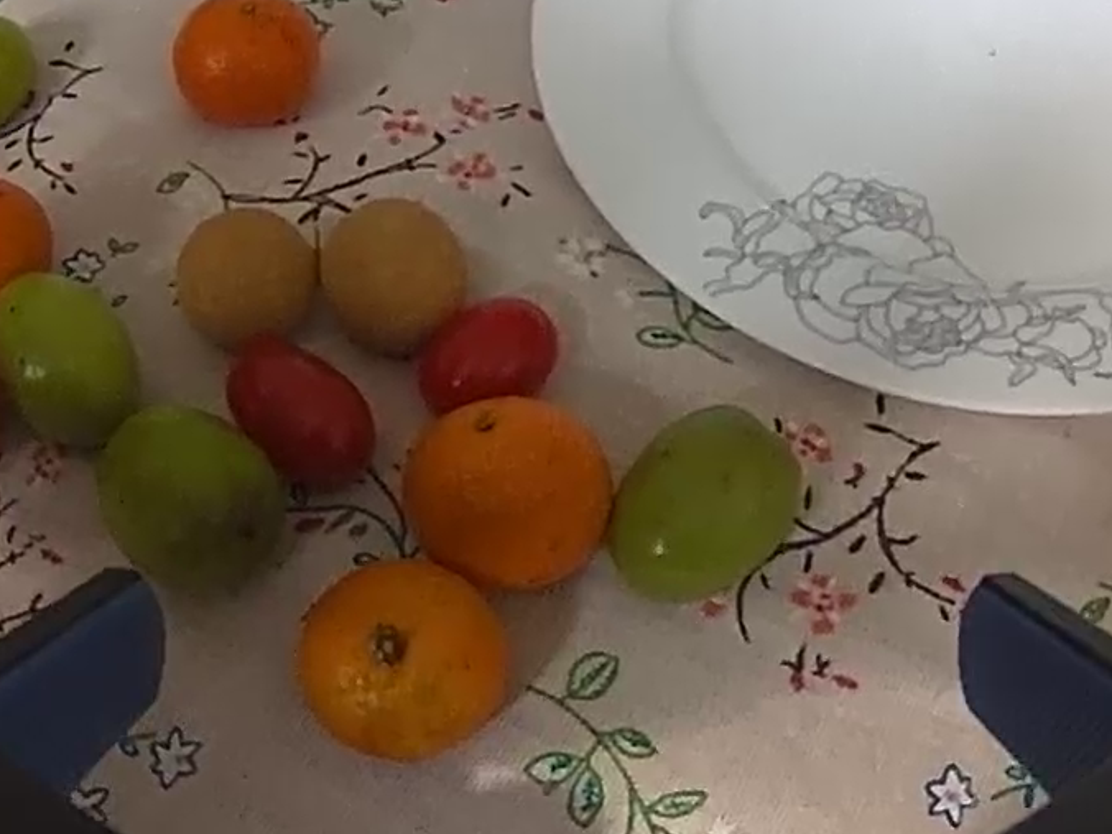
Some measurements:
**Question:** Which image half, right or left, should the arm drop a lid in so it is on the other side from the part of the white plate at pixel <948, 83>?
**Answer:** Left

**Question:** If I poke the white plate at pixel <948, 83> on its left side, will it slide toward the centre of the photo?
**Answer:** No

